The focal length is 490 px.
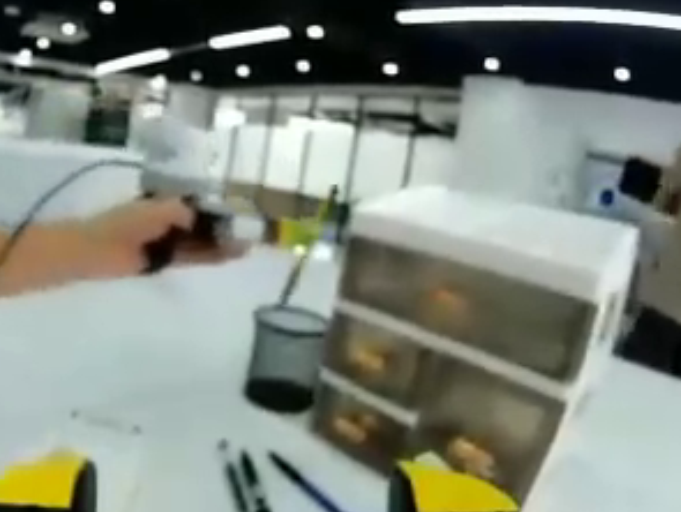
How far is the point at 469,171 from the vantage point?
5.053m

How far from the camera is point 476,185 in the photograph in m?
5.030

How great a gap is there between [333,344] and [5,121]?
5384mm

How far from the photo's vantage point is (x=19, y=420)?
34.0 cm

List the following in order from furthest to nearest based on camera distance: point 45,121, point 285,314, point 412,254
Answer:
point 45,121
point 285,314
point 412,254

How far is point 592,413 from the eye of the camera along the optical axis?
61.4 centimetres

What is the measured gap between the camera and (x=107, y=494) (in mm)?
292

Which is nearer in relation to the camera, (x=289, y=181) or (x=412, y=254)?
(x=412, y=254)

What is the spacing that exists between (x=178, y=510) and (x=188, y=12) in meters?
4.944

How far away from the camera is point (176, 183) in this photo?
15.83 inches

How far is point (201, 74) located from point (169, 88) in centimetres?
37.0

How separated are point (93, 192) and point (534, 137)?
483.5cm

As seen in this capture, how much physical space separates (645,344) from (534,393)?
1.670m

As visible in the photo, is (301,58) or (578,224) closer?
(578,224)

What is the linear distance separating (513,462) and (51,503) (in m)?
0.319

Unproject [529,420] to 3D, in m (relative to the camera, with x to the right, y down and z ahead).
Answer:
(0.136, 0.114, 0.313)

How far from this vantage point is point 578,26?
360.7cm

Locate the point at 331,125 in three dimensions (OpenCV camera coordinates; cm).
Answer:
(-7.6, -137.4, 506.9)

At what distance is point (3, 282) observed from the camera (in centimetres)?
32.2

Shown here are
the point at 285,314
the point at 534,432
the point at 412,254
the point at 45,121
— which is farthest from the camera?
the point at 45,121

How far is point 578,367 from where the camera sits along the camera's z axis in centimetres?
29.7

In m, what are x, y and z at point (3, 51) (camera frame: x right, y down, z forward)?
(-3.679, -2.321, 4.179)

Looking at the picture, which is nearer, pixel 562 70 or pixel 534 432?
pixel 534 432
